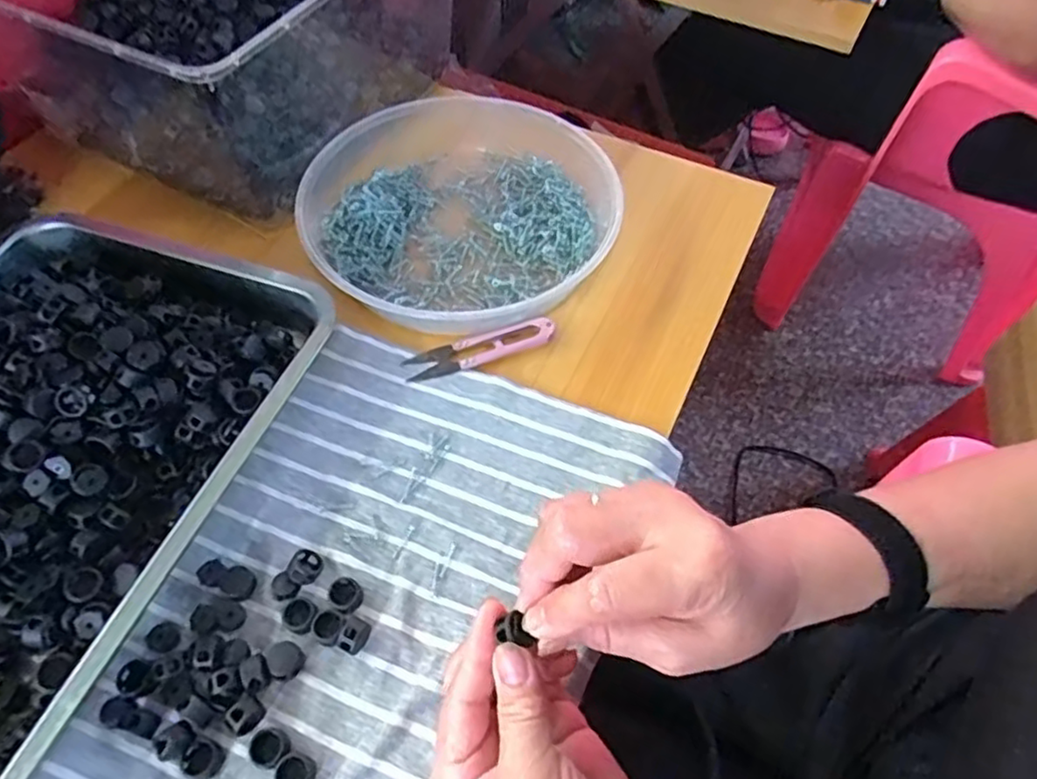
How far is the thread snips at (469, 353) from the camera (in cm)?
44.4
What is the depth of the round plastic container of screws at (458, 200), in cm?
49.6
